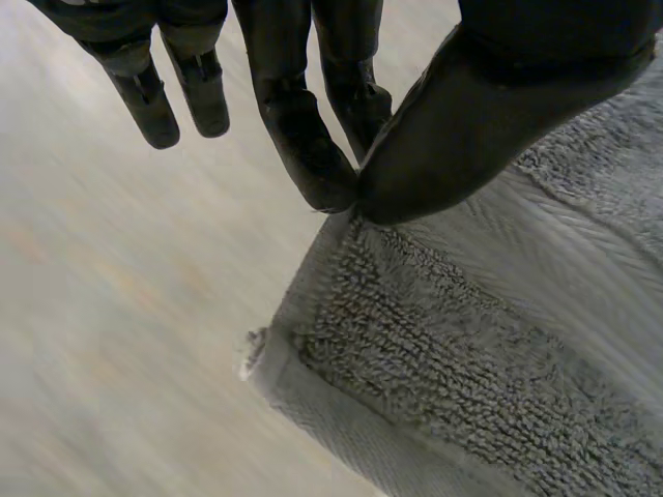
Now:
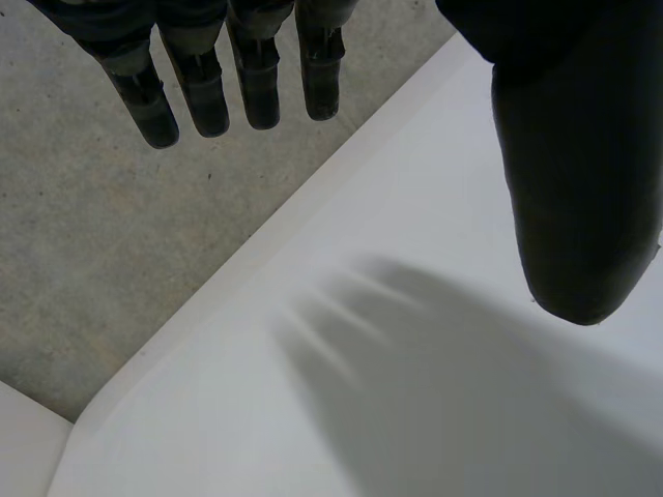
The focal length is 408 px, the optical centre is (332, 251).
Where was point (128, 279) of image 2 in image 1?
out of view
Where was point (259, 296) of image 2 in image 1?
out of view
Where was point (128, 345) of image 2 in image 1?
out of view
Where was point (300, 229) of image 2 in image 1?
out of view
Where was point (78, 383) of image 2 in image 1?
out of view
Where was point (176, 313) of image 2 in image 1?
out of view
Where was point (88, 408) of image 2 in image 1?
out of view
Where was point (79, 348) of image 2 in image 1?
out of view
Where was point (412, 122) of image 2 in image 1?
out of view
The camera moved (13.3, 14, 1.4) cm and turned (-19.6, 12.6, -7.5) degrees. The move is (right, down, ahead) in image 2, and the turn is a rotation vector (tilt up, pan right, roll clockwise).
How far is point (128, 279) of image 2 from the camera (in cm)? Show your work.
Match in image 1: out of view, so can't triangulate
Estimated depth ≈ 54.0 cm
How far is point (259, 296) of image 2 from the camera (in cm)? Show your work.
Match in image 1: out of view, so can't triangulate
Estimated depth ≈ 36.0 cm
